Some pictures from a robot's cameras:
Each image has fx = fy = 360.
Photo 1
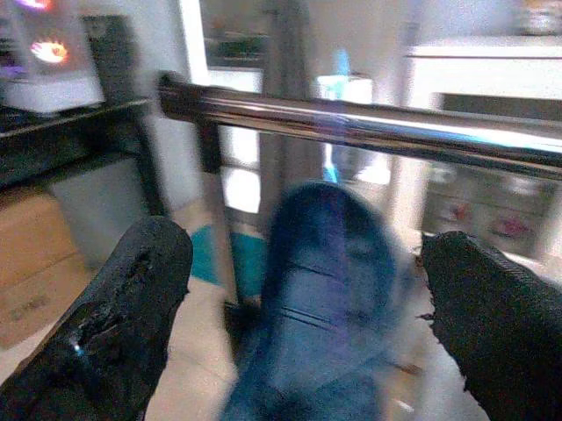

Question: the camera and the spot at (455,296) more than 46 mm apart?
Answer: Yes

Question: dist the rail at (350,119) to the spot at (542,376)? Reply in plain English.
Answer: About 144 mm apart.

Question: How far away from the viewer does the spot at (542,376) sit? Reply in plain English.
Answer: 64 mm or so.

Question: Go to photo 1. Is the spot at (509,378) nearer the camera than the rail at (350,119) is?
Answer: Yes

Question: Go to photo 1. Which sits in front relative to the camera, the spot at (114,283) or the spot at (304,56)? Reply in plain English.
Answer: That's the spot at (114,283).

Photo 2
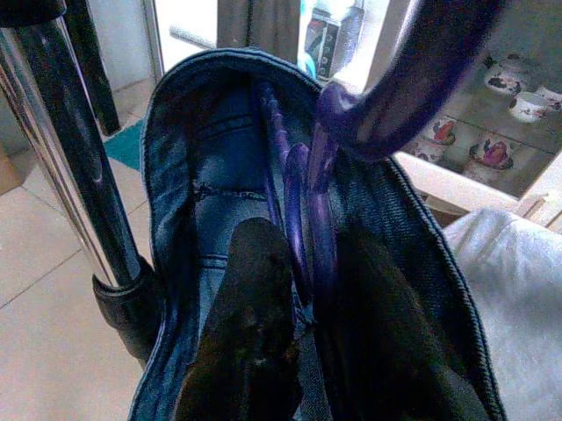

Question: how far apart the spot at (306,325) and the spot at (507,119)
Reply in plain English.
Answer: 712 mm or so.

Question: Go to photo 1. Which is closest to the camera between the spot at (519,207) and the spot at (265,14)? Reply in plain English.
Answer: That would be the spot at (519,207).

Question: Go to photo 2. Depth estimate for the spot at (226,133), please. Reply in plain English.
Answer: Somewhere near 148 mm.

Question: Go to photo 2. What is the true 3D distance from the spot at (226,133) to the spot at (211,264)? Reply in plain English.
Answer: It comes to 69 mm.

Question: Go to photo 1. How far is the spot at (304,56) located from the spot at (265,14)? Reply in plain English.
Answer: Somewhere around 166 mm.

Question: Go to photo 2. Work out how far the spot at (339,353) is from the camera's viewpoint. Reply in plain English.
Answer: That's 73 mm.

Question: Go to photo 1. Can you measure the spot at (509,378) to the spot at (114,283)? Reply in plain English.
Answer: ~78 mm

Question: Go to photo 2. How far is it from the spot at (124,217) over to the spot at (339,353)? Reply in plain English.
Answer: ~117 mm

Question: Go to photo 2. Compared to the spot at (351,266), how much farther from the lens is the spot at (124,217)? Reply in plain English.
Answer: About 78 mm.

